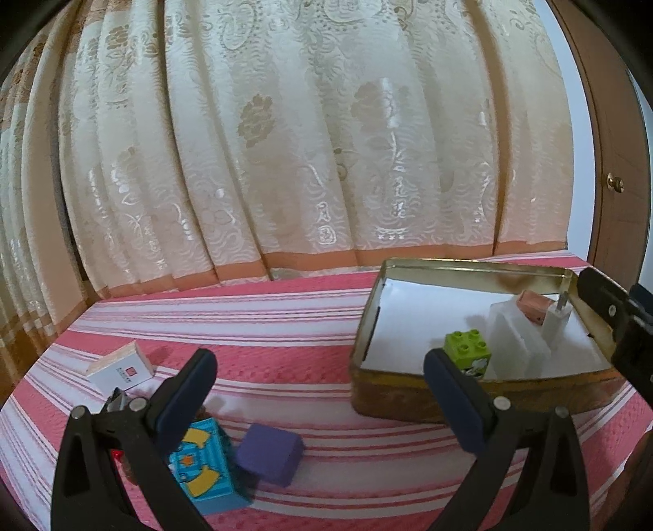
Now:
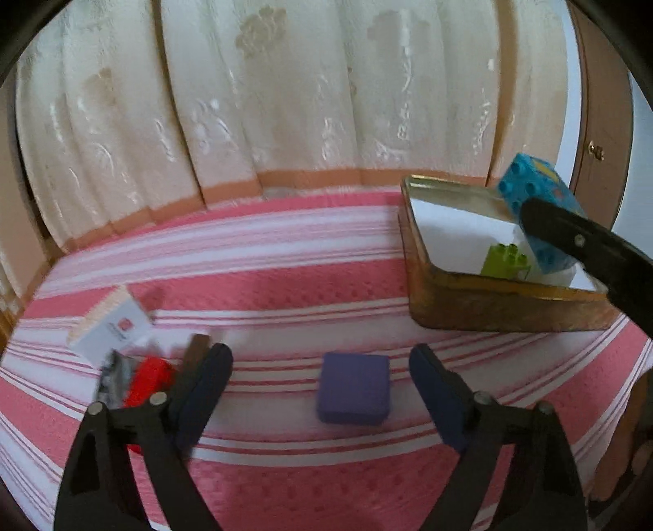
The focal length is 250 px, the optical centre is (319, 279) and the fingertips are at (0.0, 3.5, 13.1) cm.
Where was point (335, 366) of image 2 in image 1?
[255, 434]
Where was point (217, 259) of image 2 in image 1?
[211, 332]
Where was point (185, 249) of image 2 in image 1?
[190, 318]
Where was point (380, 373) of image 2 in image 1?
[288, 447]
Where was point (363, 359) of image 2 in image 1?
[278, 433]
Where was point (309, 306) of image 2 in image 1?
[266, 383]
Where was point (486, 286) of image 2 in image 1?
[408, 384]
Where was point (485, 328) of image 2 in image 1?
[425, 420]
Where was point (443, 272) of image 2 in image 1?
[359, 369]
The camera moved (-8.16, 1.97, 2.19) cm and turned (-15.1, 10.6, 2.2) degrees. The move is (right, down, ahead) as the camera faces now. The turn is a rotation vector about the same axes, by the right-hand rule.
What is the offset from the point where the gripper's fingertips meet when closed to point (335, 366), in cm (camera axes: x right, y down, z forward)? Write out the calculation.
Same point in image 1: (255, 434)
Lens distortion: too large to triangulate
Depth ≈ 14.3 cm
Right of the camera ≈ 0.9 cm
Down from the camera ≈ 5.2 cm
From the fingertips = (right, down, depth) - fingertips = (0.9, 5.2, 14.3) - (0.0, 3.5, 13.1) = (0.9, 1.7, 1.2) cm
If I closed now, would that point be between the fingertips? no
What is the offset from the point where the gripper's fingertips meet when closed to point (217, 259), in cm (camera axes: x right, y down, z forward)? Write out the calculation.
Same point in image 1: (211, 332)
Lens distortion: small
Without the rotation = (211, 332) rotated by (15.1, -10.6, -2.2) degrees = (155, 272)
Shift in x = 155 - 217 = -62 px
Pixels from centre = 155 - 319 = -164 px
Depth = (focal length * move right - pixels from centre * move ahead) / shift = (250 * (-8.16) - (-164) * 2.19) / (-62) = (-2040 - (-359.16)) / (-62) = -1680.84 / (-62) = 27.1 cm
Right of the camera ≈ -11.7 cm
Down from the camera ≈ -2.3 cm
From the fingertips = (right, down, depth) - fingertips = (-11.7, -2.3, 27.1) - (0.0, 3.5, 13.1) = (-11.7, -5.8, 14.0) cm
If I closed now, would that point be between the fingertips? no
